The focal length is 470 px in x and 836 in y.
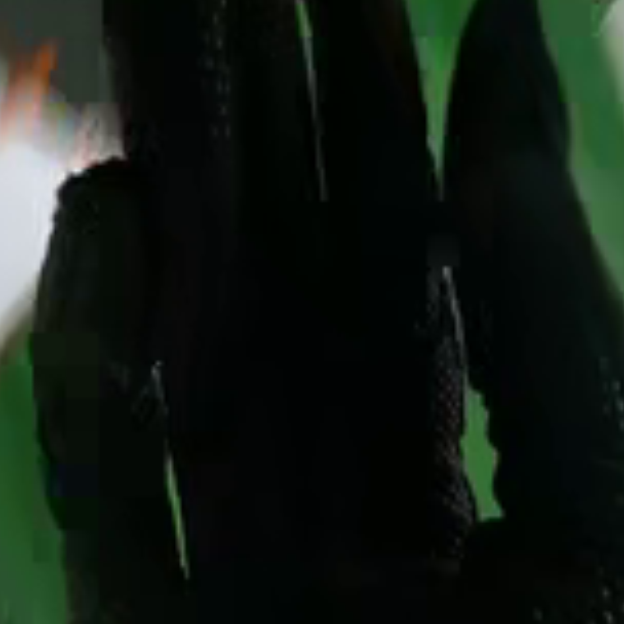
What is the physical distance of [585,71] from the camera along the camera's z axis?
4.461 ft

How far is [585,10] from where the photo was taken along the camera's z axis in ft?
4.41

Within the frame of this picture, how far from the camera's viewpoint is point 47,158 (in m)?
0.28

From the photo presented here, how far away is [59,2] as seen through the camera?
0.675 feet

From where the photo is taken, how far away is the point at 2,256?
1.033 feet

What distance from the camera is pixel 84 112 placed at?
0.934ft
